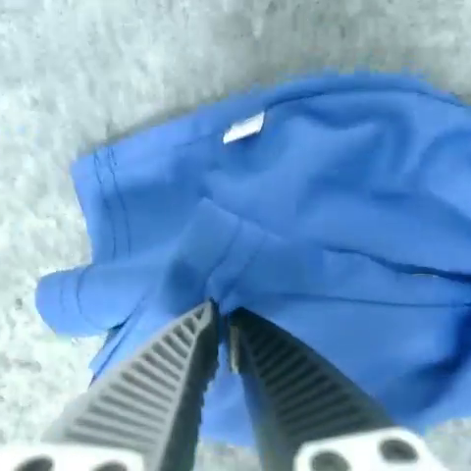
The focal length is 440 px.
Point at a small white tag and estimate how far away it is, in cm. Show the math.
Position in the image: (245, 128)
Endpoints: (223, 137), (263, 120)
Span in the image = √((263 − 223)² + (137 − 120)²) = 43 px
Actual span ≈ 1.6 cm
Distance from the camera = focal length × actual span / span in the image = 440 × 1.6 / 43 = 16.4 cm
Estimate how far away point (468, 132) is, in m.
0.16
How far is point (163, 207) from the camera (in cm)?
16.9
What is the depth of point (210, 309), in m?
0.13
